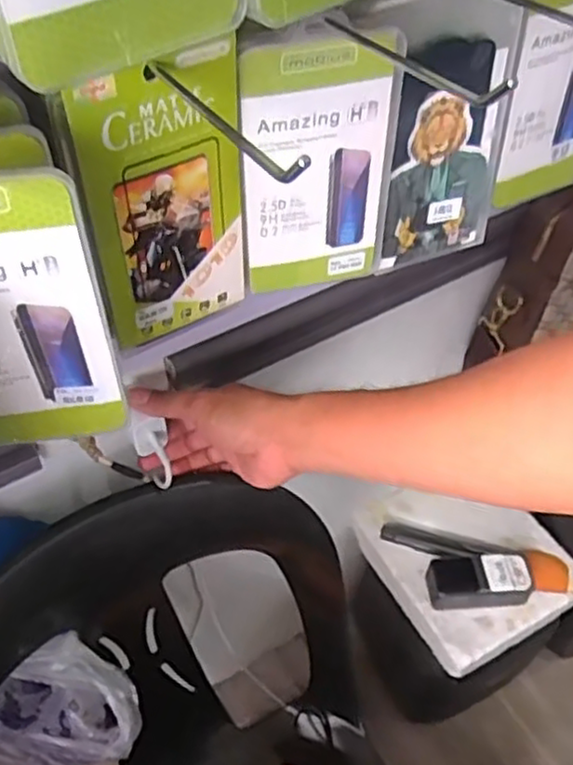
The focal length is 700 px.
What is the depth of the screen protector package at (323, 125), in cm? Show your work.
Edge pixels: (315, 25), (324, 283)
Actual size ≈ 15.2 cm
Apparent size = √((324 - 315)² + (283 - 25)²) = 258 px
Depth = focal length · actual size / apparent size = 700 · 15.2 / 258 = 41.2 cm
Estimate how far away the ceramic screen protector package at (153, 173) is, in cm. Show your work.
Edge pixels: (137, 67), (197, 321)
Actual size ≈ 14.2 cm
Apparent size = √((197 - 137)² + (321 - 67)²) = 261 px
Depth = focal length · actual size / apparent size = 700 · 14.2 / 261 = 38.1 cm
